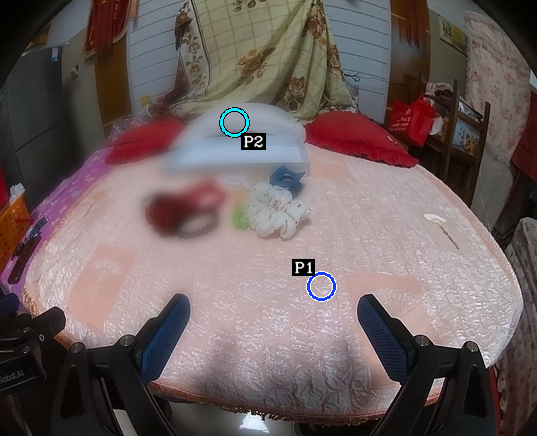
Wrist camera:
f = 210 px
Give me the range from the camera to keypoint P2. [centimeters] 54.4
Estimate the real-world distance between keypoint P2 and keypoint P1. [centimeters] 54.1
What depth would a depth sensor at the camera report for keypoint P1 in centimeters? 21.9
